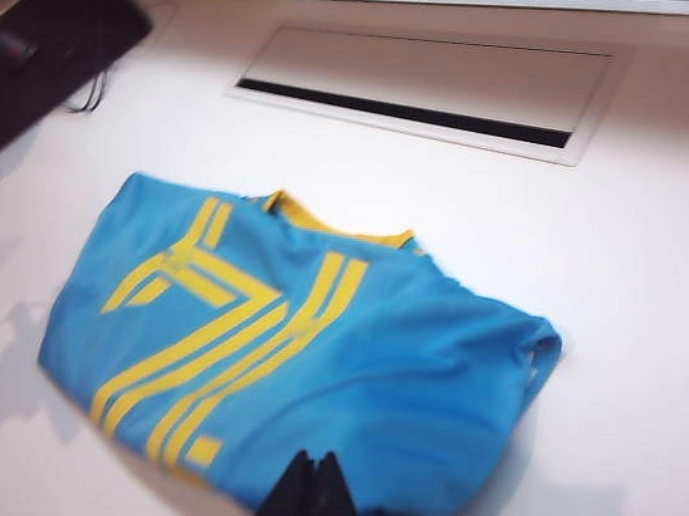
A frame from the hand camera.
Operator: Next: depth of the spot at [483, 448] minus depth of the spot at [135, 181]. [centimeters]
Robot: roughly -27.8 cm
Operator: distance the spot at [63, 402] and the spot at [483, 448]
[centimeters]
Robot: roughly 36.3 cm
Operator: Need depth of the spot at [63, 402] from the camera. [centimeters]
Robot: roughly 49.6 cm
